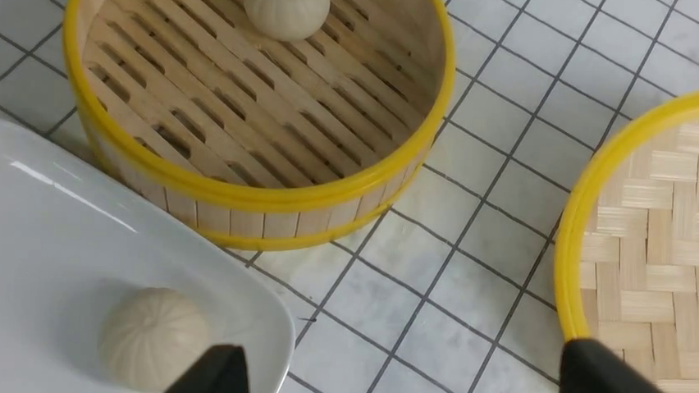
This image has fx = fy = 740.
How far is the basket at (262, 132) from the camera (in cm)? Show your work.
Actual size ≈ 21.2 cm
Opposite edges: (69, 73), (453, 73)
Apparent size = 453 - 69 = 384 px
Distance from the camera = focal length * actual size / apparent size = 740 * 21.2 / 384 = 40.9 cm
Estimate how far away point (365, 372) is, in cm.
40.9
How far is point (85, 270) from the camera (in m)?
0.405
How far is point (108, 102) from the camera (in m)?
0.429
